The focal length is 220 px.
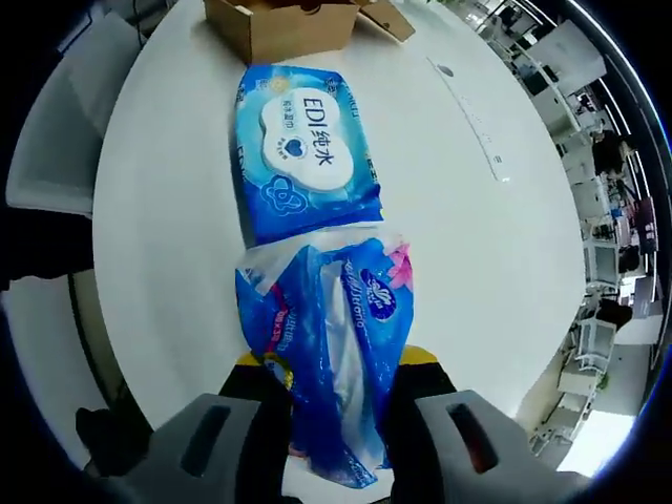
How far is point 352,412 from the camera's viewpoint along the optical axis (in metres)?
0.062

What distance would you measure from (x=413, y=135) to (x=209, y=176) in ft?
0.785

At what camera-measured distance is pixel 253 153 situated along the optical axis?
0.151m

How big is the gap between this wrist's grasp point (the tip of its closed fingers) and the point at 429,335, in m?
0.133

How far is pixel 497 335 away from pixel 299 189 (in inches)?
12.75

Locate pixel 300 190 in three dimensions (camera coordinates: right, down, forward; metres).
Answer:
(-0.026, -0.042, 0.156)

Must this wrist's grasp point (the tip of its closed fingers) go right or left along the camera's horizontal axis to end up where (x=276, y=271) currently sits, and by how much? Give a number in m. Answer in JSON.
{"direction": "left", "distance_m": 0.038}

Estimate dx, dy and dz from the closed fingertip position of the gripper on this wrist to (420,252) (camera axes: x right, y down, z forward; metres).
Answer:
(0.077, -0.051, 0.095)

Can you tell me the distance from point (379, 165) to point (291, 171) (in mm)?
111

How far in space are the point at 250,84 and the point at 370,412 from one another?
0.248 meters

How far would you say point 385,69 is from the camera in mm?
254

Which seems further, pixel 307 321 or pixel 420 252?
pixel 420 252

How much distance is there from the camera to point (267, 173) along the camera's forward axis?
0.151 m

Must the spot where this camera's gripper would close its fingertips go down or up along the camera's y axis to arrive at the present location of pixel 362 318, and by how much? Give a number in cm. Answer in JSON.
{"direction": "up", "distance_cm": 3.1}

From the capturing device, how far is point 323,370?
64 millimetres

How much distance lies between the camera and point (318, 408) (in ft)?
0.202

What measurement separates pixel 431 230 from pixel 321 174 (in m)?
0.139

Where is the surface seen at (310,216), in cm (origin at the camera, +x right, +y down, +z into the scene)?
(-1.9, -2.2, 15.5)

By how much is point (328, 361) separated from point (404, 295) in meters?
0.041

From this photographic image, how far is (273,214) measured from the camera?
14.9cm

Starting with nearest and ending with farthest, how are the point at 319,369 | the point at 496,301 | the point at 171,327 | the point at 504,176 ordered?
the point at 319,369 → the point at 171,327 → the point at 496,301 → the point at 504,176

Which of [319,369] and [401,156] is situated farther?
[401,156]

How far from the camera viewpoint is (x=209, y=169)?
7.18 inches

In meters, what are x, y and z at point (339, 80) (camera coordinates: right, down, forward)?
(0.003, -0.173, 0.180)

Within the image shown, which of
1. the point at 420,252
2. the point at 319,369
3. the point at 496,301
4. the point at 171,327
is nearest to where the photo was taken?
the point at 319,369

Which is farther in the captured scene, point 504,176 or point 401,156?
point 504,176

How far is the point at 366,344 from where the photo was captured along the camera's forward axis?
0.070 m
